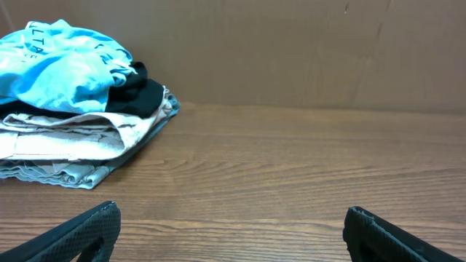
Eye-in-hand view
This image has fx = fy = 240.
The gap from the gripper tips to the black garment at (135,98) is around 0.36 metres.
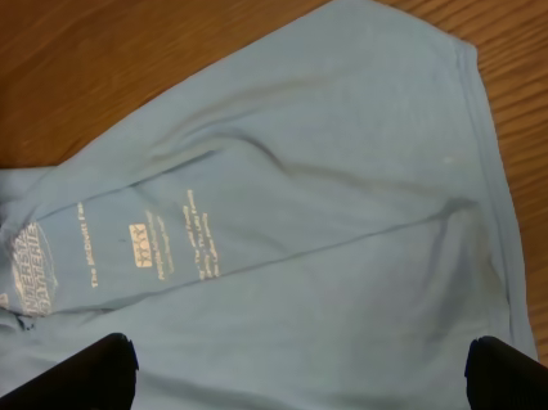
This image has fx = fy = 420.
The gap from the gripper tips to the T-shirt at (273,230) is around 0.26 metres.
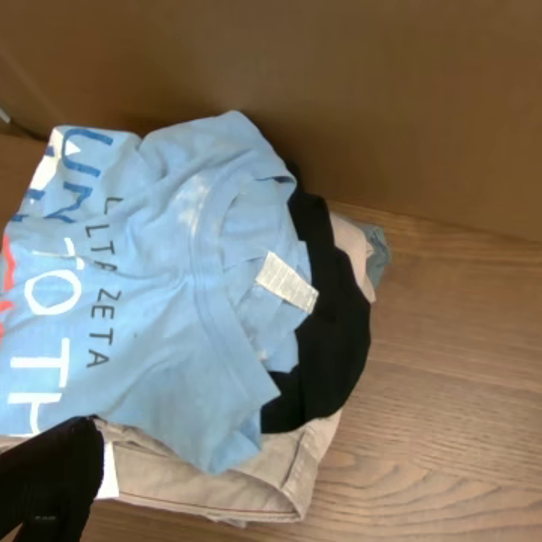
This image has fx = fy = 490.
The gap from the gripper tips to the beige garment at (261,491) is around 0.31 metres.
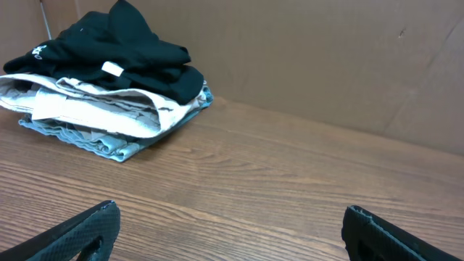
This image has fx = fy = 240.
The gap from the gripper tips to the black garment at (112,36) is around 0.39 metres.
